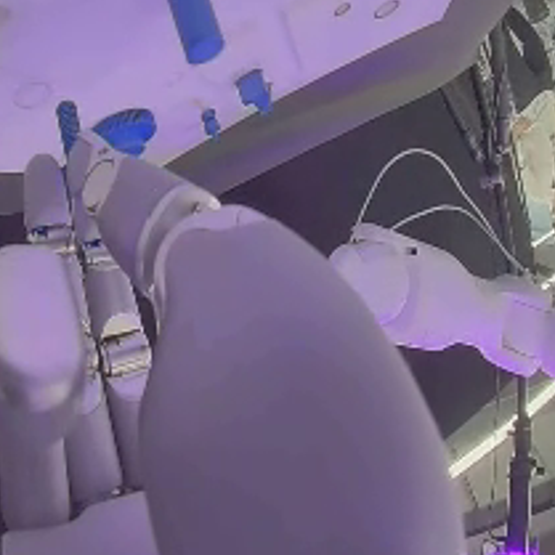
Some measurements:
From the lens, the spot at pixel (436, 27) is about 35.9 centimeters away.
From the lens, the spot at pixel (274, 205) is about 82.2 centimeters away.
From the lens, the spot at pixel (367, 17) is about 26.5 centimeters away.
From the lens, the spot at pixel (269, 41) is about 24.2 centimeters away.
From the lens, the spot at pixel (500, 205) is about 74.3 centimeters away.
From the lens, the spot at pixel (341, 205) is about 80.1 centimeters away.
